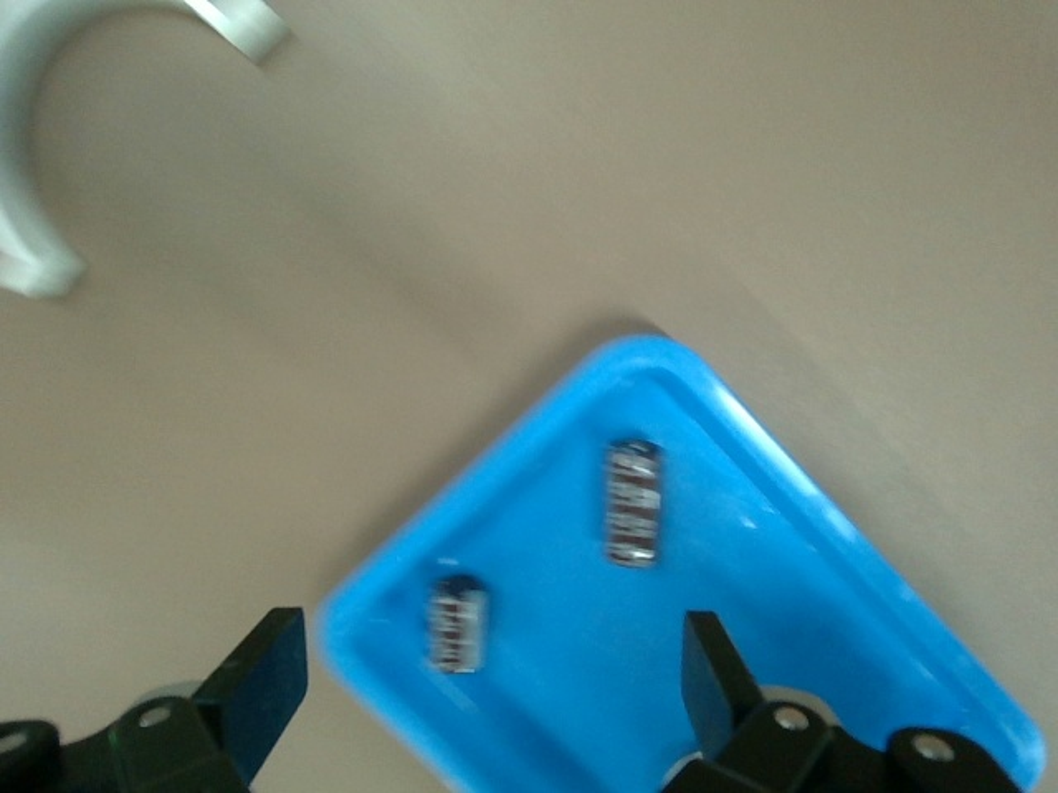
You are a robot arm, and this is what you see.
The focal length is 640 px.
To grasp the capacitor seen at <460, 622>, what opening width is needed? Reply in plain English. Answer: Width-wise, the capacitor seen at <460, 622> comes in at 1.2 inches.
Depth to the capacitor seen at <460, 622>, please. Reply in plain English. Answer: The capacitor seen at <460, 622> appears at a camera distance of 13.5 inches.
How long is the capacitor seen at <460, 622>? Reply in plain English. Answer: The estimated length of the capacitor seen at <460, 622> is 2.0 inches.
